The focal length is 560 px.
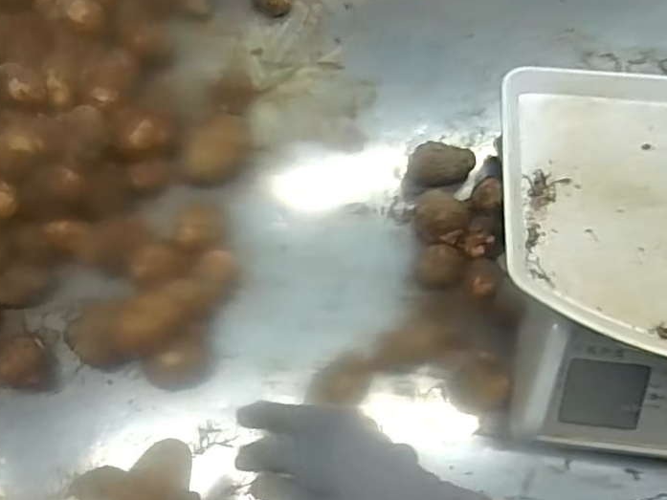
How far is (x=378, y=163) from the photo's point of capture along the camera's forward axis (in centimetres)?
59.7

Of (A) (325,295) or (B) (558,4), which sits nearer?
(A) (325,295)

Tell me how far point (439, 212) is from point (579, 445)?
0.22 metres

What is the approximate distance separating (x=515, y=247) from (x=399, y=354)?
145mm

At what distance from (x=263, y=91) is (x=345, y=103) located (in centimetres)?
9.0

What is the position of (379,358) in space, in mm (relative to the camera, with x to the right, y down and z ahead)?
(39, 97, 509)

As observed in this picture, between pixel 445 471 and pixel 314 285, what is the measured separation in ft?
0.65

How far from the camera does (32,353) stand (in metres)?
0.46

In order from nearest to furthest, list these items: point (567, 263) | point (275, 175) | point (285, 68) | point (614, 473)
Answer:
point (567, 263)
point (614, 473)
point (275, 175)
point (285, 68)

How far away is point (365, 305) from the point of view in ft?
1.73

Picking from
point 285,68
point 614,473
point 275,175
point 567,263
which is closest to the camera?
point 567,263

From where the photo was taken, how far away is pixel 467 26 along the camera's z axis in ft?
2.31

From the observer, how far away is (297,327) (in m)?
0.52

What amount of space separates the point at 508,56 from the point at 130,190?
1.466 ft

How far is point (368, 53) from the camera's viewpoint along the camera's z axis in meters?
0.66

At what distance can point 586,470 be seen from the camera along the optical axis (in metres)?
0.49

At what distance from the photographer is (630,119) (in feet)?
1.60

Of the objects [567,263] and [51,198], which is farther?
[51,198]

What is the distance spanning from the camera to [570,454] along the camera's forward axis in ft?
1.62

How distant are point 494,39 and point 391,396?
439 millimetres

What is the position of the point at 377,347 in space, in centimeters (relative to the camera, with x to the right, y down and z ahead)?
(3.7, 8.9, 51.2)

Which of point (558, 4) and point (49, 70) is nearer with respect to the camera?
point (49, 70)

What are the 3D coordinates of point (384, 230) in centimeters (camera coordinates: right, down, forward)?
(4.6, -1.7, 55.7)
